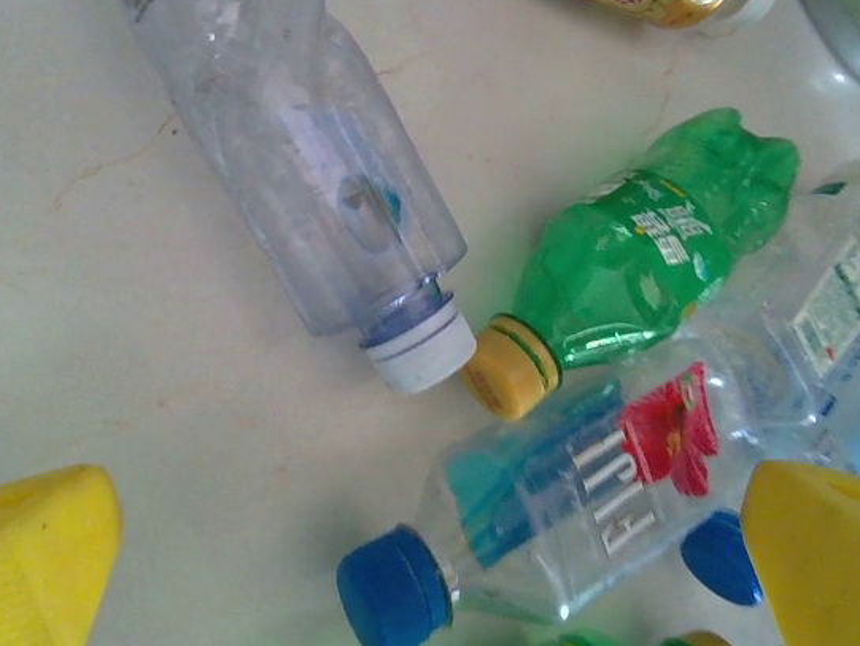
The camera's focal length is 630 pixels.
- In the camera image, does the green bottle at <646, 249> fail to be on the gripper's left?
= yes
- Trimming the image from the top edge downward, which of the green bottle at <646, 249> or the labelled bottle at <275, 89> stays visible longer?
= the green bottle
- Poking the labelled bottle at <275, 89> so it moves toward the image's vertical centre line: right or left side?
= left
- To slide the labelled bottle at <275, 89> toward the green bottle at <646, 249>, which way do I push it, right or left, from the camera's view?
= right
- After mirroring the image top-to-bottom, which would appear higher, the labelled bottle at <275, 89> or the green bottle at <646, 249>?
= the green bottle
